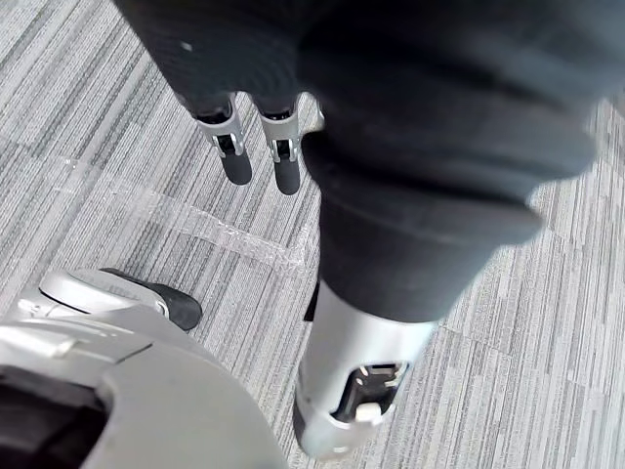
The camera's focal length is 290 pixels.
From the viewpoint of this photo, the surface at (206, 40) is 2.3 inches away.
Along the optical axis, the surface at (179, 305) is offset behind the surface at (325, 417) by 13.6 inches.
Looking through the camera, the surface at (40, 408) is about 4.7 inches away.
Comparing the surface at (506, 203) and the surface at (553, 364), the more distant object is the surface at (553, 364).
